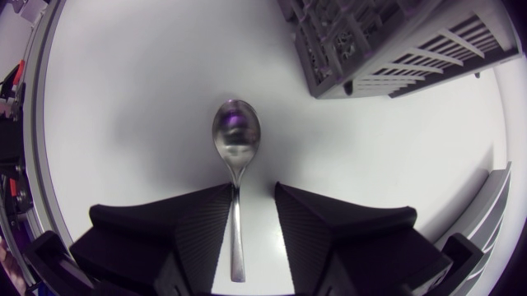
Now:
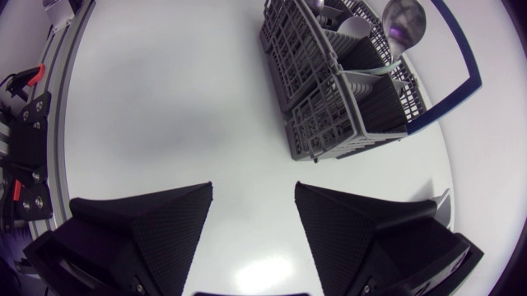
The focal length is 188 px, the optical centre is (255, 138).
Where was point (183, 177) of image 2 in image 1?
[138, 140]
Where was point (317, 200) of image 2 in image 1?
on the gripper
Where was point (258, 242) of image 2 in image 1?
[253, 239]
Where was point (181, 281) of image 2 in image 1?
on the gripper
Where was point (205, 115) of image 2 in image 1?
[165, 46]
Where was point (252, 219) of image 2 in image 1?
[241, 202]
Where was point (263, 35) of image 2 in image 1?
out of view
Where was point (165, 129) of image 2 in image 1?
[119, 79]
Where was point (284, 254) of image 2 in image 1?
hidden
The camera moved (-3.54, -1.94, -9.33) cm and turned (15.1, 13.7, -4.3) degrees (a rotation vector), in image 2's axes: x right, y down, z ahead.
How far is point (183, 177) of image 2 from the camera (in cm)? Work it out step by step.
Match in image 1: (138, 140)
Lens distortion: too large to triangulate
Estimated depth: about 18.4 cm
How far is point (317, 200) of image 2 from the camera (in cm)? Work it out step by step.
Match in image 1: it moves with the camera, so can't triangulate
Estimated depth: about 8.1 cm
